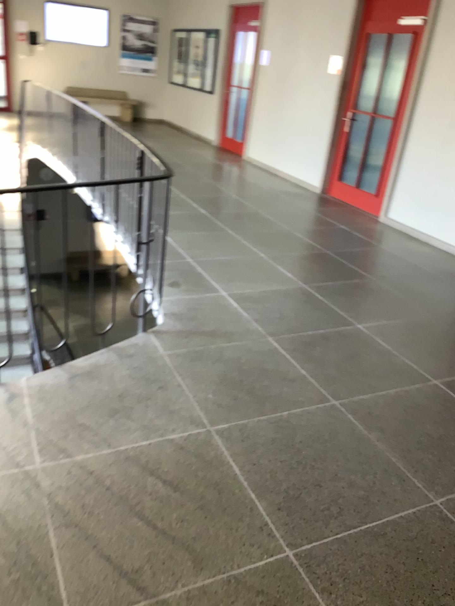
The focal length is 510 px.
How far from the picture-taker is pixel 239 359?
2.86 m

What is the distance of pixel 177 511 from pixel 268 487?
1.22 ft

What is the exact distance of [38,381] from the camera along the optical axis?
2459 millimetres

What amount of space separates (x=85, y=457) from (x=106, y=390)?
460 mm

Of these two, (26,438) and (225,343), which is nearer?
(26,438)

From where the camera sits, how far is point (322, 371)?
2846 millimetres

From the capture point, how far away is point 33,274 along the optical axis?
92.1 inches

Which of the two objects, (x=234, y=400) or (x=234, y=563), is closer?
(x=234, y=563)

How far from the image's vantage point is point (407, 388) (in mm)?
2773

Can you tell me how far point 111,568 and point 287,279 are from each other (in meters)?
2.78

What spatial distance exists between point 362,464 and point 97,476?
1.10 m

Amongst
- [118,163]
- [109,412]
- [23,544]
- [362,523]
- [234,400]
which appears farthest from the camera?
[118,163]

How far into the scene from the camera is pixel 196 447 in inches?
85.4

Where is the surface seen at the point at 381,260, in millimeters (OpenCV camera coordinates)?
(1416, -378, 4723)

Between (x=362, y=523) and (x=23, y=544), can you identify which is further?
(x=362, y=523)

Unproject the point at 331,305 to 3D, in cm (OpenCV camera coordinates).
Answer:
(75, 3, 369)

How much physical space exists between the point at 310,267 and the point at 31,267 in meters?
2.60

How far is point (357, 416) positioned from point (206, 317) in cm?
121

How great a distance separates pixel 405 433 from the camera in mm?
2412

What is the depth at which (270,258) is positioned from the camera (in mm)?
4465

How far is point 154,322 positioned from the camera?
3150 mm

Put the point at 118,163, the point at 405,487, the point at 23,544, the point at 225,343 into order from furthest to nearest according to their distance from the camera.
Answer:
1. the point at 118,163
2. the point at 225,343
3. the point at 405,487
4. the point at 23,544

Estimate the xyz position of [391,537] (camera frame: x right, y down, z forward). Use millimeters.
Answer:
(587, 854, 1845)
